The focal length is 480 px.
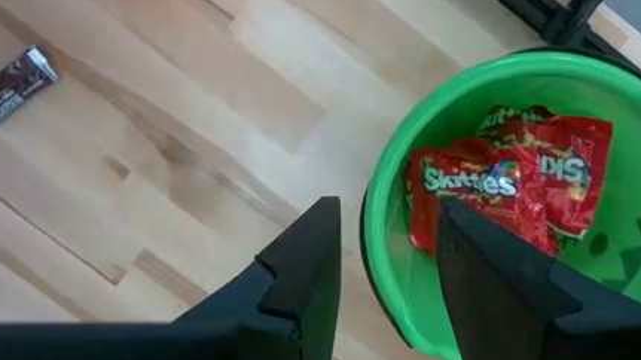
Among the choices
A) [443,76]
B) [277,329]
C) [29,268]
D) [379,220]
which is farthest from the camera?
[29,268]

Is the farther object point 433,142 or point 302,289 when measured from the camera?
point 433,142

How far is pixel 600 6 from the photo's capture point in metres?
0.33

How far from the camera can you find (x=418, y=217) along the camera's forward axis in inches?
11.90

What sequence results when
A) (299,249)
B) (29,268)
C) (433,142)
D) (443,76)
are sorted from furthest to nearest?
1. (29,268)
2. (443,76)
3. (433,142)
4. (299,249)

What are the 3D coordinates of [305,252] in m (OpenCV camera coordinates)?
(-0.002, 0.011, 0.080)

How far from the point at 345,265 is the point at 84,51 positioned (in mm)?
263

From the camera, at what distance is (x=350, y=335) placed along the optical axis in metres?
0.40

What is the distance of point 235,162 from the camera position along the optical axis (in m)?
0.38

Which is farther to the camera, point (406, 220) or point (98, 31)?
point (98, 31)

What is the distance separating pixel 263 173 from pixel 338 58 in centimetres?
10.6

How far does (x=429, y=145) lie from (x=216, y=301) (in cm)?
25.8

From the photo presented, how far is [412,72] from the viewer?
35.5 centimetres

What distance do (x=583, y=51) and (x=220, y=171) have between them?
26.8 centimetres

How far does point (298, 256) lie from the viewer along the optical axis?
7.8 cm

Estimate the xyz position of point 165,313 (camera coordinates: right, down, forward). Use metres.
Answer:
(-0.126, 0.109, 0.417)

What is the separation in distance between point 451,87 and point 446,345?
13.2 cm

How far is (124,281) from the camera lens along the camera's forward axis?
1.362 ft

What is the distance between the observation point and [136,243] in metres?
0.41

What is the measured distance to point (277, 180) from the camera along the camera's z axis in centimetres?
38.4

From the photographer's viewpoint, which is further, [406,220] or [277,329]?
[406,220]

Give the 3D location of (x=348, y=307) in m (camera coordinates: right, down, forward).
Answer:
(0.024, 0.102, 0.399)

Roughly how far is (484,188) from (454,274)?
0.19m
